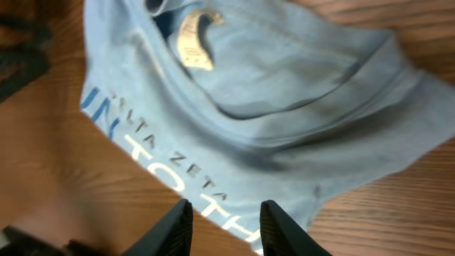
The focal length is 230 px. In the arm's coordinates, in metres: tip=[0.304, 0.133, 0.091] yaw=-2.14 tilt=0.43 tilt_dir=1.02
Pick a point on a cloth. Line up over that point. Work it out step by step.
Cloth: at (266, 104)
Spot straight below the gripper: (278, 125)
Offset right in the image: about -0.011 m
Offset up in the image: about 0.014 m
Image right, in the arm's axes = (cos(yaw), sin(yaw)) = (cos(-2.14), sin(-2.14)) = (-0.539, -0.842)
Image up, in the arm's axes = (-sin(yaw), cos(yaw)) = (0.842, -0.539)
Move = offset right * image right + offset up * image up = -0.011 * (-0.539, -0.842) + 0.014 * (0.842, -0.539) = (0.018, 0.002) m
New position = tip + move = (0.304, 0.133) + (0.018, 0.002) = (0.322, 0.135) m
Length of the move = sqrt(0.018^2 + 0.002^2) = 0.018 m
Lined up already (within 0.02 m)? 0.018 < 0.02, so yes
